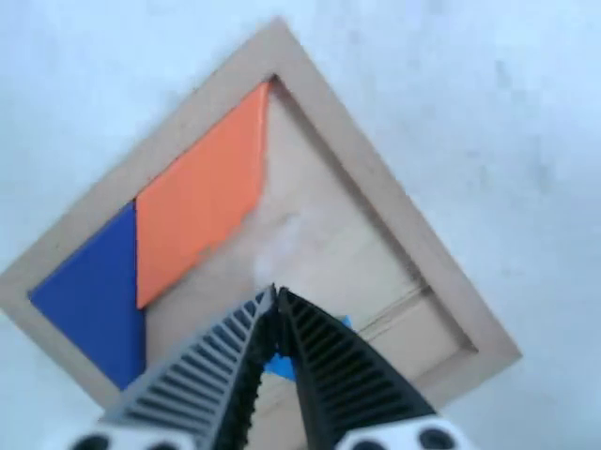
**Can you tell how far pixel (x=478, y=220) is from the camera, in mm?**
122 millimetres

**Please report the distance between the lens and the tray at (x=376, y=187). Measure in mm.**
117 millimetres

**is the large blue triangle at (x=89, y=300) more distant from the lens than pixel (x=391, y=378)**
yes

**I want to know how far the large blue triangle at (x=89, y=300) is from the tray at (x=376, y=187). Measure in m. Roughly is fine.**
0.09 metres

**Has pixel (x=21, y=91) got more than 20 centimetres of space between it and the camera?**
no

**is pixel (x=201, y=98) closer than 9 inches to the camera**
yes

